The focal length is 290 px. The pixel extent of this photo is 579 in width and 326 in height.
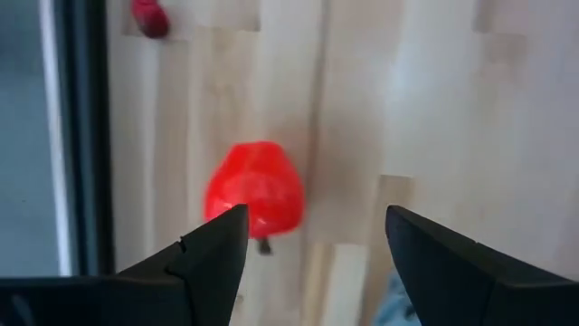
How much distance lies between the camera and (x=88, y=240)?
0.649 feet

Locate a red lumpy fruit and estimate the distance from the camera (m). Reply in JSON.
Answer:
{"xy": [255, 189], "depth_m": 0.157}

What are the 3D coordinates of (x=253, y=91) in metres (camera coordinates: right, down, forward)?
(-0.025, -0.048, 0.191)

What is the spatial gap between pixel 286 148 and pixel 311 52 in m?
0.063

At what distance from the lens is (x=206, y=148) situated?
199mm

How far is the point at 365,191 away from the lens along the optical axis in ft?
0.664

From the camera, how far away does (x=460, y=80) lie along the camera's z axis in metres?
0.187

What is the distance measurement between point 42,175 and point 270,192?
0.541ft

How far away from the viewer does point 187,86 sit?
191mm

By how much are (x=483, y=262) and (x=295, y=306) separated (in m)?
0.183

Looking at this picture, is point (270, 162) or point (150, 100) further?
point (150, 100)

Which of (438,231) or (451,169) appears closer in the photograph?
(438,231)

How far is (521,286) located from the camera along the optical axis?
53 millimetres

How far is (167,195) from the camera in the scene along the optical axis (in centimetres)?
20.6

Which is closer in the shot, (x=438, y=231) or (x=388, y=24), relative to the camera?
(x=438, y=231)

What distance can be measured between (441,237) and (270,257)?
15.4cm

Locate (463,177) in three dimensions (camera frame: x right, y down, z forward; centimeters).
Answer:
(11.7, 0.8, 19.9)

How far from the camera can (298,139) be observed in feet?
0.644
